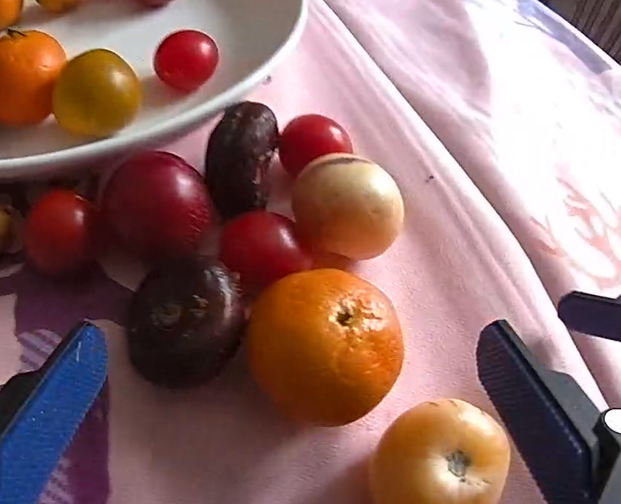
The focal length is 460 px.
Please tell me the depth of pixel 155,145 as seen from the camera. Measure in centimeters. 15.1 centimeters
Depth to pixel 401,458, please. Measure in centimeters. 11.0 centimeters
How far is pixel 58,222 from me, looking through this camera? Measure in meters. 0.134 meters
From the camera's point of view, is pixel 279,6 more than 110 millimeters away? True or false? true
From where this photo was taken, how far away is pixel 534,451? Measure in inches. 3.2 inches
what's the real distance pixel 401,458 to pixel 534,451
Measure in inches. 1.5 inches
